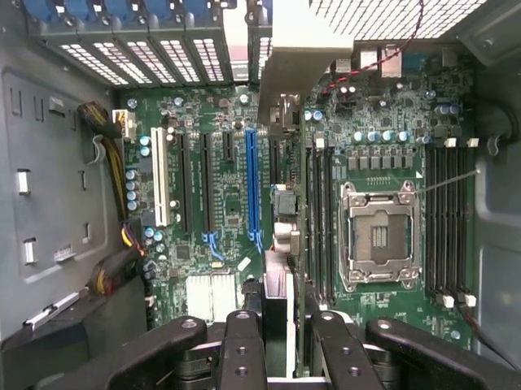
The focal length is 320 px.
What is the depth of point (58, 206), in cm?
20.2
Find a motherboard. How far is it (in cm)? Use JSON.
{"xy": [221, 171], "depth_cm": 29.0}
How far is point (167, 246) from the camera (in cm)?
29.3
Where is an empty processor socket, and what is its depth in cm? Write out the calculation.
Location: (378, 236)
Edges: (377, 192), (380, 282)
Apparent span = sqrt((380 - 377)**2 + (282 - 192)**2) = 90 px
Physical span ~ 8.4 cm
Depth = focal length * physical span / apparent span = 320 * 8.4 / 90 = 29.9 cm
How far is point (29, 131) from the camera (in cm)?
17.8
